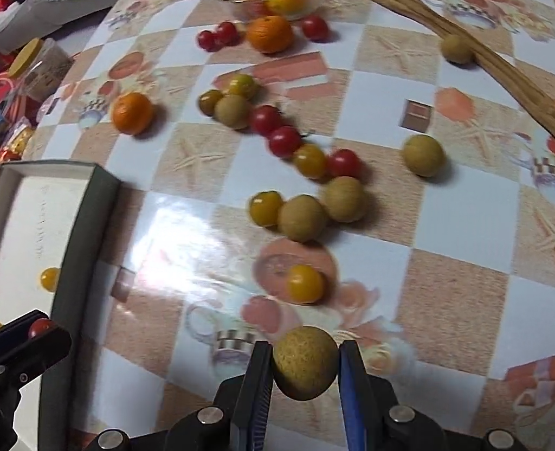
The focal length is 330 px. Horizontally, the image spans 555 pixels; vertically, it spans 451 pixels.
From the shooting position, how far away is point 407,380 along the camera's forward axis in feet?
0.545

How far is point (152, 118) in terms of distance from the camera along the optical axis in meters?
0.278

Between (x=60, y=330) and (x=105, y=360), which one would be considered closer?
(x=60, y=330)

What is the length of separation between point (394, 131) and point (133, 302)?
22.3cm

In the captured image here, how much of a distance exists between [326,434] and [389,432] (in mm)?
130

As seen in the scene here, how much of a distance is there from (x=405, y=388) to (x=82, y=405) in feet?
0.837

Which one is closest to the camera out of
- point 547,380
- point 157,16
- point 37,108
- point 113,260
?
point 547,380

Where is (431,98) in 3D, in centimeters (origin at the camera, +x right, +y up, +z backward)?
(10.9, 9.6, -21.3)

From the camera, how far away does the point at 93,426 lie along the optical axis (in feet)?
0.687

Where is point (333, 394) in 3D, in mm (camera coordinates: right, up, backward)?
(32, -98, -175)

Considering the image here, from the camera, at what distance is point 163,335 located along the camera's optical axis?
0.705ft

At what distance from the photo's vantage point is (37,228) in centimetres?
28.1

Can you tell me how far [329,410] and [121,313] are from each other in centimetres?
16.6

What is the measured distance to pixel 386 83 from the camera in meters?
0.226

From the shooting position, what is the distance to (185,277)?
223 mm

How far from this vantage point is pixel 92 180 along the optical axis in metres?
0.231

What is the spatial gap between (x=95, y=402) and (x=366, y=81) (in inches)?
13.05

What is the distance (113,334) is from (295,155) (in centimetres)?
18.9

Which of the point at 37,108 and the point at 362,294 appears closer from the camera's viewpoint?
the point at 362,294

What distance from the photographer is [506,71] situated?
0.641 feet

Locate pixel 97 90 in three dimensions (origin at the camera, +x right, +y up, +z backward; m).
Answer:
(-0.208, 0.161, -0.323)

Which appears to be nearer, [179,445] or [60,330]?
[179,445]

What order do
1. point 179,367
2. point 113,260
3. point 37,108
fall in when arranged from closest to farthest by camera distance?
point 179,367, point 113,260, point 37,108
